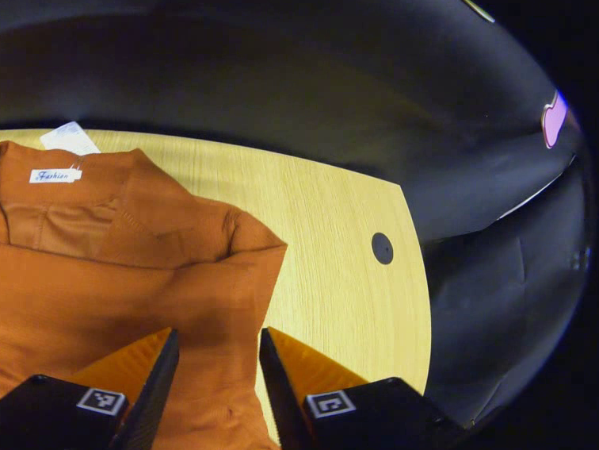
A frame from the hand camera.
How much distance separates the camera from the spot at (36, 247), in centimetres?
16.1 cm
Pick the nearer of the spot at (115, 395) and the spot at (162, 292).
The spot at (115, 395)
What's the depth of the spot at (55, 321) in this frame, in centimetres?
14.2 cm
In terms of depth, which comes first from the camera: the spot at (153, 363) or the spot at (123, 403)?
The spot at (123, 403)
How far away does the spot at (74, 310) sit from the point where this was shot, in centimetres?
16.1 cm
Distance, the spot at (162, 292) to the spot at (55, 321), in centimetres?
12.7 cm
